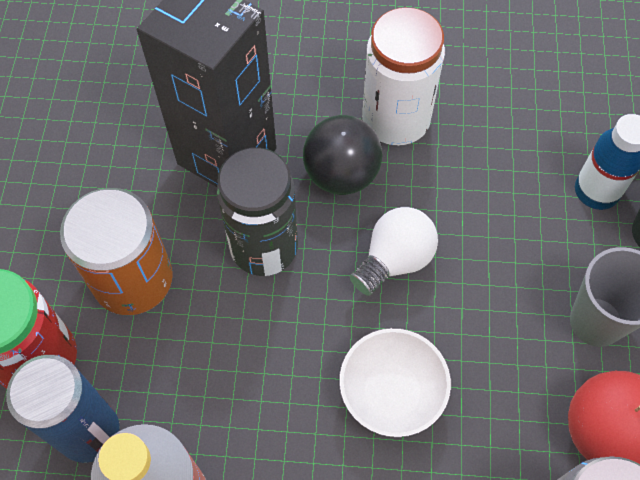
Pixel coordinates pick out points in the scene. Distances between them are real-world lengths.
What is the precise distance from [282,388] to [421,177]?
9.71 inches

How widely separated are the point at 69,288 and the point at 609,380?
474mm

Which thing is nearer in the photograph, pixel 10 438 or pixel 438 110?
pixel 10 438

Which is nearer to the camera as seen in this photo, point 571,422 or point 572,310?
point 571,422

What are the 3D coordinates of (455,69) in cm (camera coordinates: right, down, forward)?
(14.0, -17.6, 88.1)

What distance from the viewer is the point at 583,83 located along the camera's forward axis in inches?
34.37

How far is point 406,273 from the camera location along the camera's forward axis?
783mm

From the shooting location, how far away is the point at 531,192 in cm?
81.9

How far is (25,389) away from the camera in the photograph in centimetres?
60.0

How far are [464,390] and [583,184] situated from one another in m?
0.227

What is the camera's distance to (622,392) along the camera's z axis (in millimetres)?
660

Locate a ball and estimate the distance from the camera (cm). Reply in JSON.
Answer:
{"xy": [342, 154], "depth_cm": 75.7}

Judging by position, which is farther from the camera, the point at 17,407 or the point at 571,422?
the point at 571,422

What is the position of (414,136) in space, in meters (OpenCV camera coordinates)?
(0.092, -0.101, 0.827)

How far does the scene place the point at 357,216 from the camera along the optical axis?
2.651ft

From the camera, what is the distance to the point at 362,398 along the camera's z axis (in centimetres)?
72.6

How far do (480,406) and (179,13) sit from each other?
40.7cm

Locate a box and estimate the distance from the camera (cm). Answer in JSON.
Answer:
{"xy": [210, 79], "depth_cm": 64.7}

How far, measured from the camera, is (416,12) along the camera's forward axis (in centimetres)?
74.7
